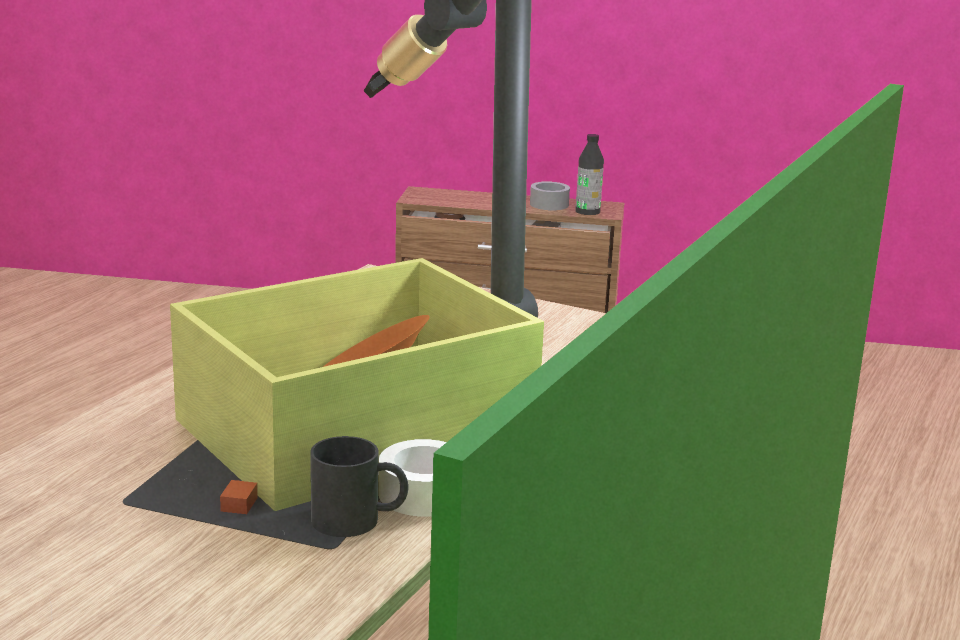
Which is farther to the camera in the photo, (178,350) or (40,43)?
(40,43)

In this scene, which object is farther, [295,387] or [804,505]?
[804,505]

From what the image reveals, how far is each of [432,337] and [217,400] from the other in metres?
0.40

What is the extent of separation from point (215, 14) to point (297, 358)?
2708mm

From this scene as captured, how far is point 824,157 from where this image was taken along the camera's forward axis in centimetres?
156.3

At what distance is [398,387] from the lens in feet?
5.48

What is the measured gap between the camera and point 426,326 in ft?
6.59

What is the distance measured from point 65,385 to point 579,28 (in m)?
1.90

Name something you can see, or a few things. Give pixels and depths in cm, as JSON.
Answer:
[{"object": "mug", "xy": [349, 486], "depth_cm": 154.8}]

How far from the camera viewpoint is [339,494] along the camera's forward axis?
1.55 meters

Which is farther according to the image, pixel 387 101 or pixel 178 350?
pixel 387 101

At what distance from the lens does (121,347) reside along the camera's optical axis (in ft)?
13.57

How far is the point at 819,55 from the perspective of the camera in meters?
4.12

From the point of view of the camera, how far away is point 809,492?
1.93 meters

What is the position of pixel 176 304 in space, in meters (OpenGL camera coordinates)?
(-0.405, 0.021, -1.786)

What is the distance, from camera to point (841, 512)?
10.915ft

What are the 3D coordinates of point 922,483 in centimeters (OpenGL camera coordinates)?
(115.3, -42.6, -348.8)

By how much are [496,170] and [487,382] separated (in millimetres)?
346
